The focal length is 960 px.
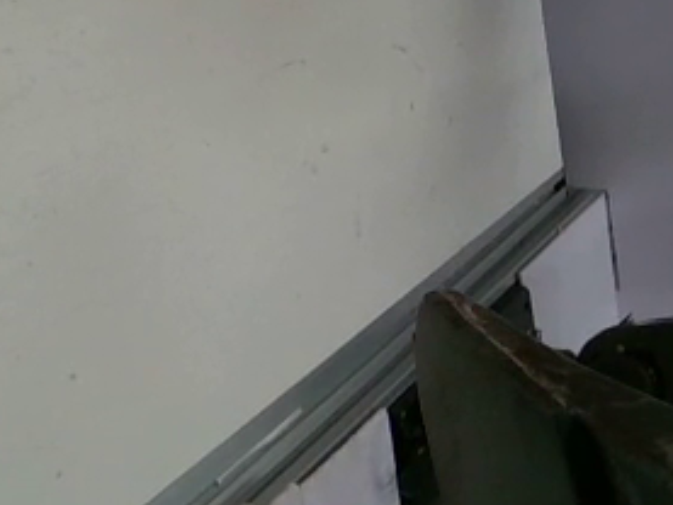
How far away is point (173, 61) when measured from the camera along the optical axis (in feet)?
1.345

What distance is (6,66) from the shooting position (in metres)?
0.333

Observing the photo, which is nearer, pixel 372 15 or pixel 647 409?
pixel 647 409

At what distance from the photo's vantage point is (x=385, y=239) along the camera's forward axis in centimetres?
56.9

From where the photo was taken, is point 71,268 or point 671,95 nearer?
point 71,268

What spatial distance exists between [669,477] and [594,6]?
782mm

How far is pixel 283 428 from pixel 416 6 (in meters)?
0.275

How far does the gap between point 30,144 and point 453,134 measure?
0.353 meters

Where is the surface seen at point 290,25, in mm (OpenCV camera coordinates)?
(-24, -116, 485)

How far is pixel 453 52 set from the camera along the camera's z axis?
64.1 cm

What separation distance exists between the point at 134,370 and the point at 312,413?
5.49 inches

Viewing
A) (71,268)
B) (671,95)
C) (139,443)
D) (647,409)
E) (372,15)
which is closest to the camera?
(647,409)

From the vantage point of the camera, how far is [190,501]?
433 mm

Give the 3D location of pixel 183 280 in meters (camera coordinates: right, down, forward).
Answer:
(-0.068, 0.012, 0.420)

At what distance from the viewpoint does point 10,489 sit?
34.0cm

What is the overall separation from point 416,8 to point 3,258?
1.142 feet

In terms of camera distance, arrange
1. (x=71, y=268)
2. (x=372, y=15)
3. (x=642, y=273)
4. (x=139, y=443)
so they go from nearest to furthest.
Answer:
(x=71, y=268) < (x=139, y=443) < (x=372, y=15) < (x=642, y=273)

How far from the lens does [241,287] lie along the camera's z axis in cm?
45.5

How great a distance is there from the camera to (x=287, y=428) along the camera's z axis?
0.494 meters

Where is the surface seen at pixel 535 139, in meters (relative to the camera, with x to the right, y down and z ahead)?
(0.150, -0.088, 0.762)

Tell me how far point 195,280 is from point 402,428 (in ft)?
0.667

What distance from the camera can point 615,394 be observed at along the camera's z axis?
10.5 cm

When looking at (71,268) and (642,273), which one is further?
(642,273)
